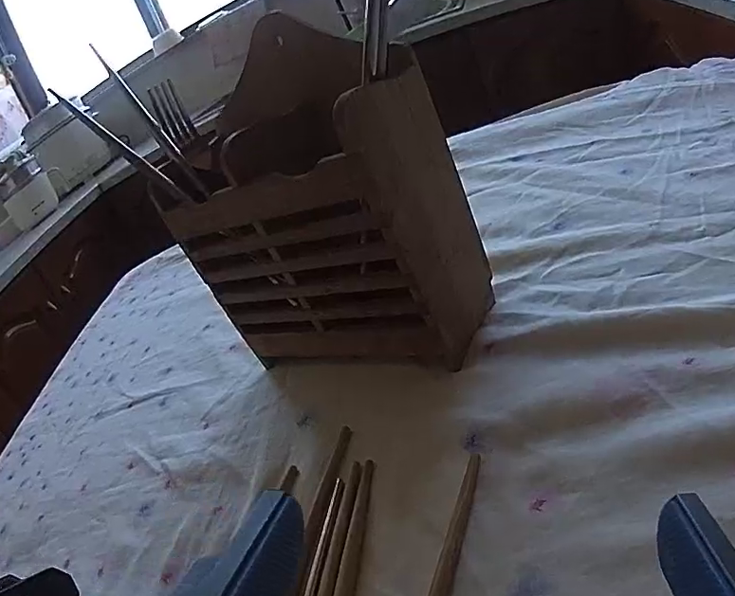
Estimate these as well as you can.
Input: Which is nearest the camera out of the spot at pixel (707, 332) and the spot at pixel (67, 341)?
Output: The spot at pixel (707, 332)
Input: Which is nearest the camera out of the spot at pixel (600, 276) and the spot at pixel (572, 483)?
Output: The spot at pixel (572, 483)
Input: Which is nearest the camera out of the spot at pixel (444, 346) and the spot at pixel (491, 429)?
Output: The spot at pixel (491, 429)
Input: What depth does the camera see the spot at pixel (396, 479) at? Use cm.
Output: About 23.6 centimetres
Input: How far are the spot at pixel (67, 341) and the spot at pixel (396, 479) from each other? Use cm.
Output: About 131.9 centimetres
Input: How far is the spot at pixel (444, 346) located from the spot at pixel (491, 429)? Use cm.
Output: About 5.3 centimetres
